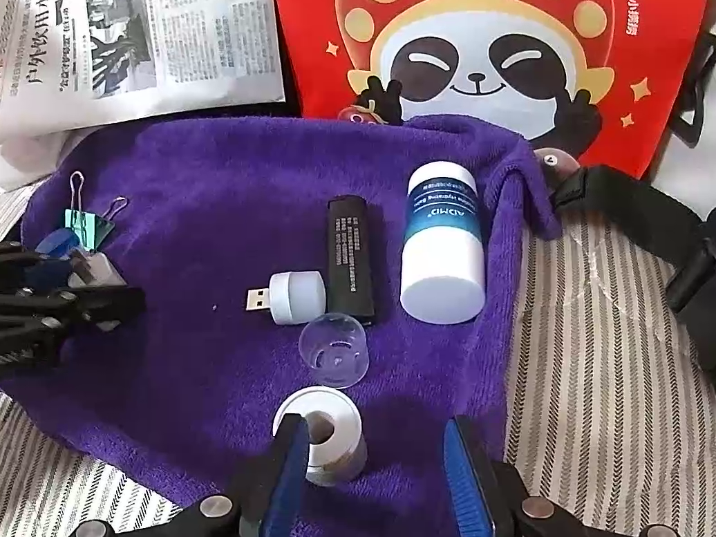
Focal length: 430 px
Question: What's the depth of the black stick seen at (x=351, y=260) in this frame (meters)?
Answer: Approx. 0.199 meters

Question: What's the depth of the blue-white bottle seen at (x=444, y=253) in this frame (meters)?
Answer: Approx. 0.168 meters

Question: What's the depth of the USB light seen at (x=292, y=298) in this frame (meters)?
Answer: Approx. 0.179 meters

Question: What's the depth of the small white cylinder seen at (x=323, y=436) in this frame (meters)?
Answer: Approx. 0.136 meters

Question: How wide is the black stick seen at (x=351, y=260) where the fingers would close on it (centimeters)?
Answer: Approx. 2.0 centimeters

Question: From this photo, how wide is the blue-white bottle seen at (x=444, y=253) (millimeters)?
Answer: Approx. 34 millimeters

